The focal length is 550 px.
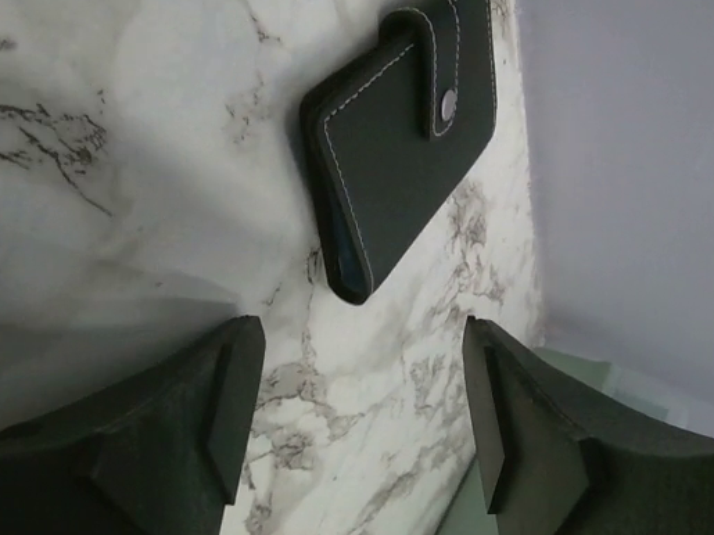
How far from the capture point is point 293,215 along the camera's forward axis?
0.155 m

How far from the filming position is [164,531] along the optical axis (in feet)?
0.281

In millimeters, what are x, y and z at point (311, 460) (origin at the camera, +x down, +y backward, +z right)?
(80, -228, -19)

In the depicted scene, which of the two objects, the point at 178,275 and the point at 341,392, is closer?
the point at 178,275

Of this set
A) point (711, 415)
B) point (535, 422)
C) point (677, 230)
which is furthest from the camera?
point (711, 415)

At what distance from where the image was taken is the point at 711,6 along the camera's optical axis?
216 mm

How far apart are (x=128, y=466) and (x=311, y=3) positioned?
108 mm

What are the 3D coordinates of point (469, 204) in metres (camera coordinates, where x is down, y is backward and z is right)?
(-0.035, -0.296, 0.062)

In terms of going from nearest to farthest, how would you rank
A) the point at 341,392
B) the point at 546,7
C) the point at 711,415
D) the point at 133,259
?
the point at 133,259, the point at 341,392, the point at 546,7, the point at 711,415

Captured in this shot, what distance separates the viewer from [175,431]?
0.090 metres

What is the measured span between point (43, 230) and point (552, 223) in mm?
461

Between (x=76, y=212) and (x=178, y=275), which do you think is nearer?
(x=76, y=212)

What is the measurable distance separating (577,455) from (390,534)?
38.5cm

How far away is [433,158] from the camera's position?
19.4 cm

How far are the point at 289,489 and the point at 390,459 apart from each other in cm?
12.8

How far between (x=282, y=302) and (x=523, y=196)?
288mm

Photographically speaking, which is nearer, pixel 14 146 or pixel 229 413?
pixel 14 146

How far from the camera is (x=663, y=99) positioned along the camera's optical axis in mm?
279

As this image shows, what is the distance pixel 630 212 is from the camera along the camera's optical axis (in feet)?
1.337

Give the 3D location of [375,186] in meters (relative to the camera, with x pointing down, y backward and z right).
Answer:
(-0.025, -0.166, 0.006)

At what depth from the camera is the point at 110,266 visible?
0.108 metres

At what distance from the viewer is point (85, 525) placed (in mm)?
64

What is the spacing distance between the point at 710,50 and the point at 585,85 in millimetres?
70
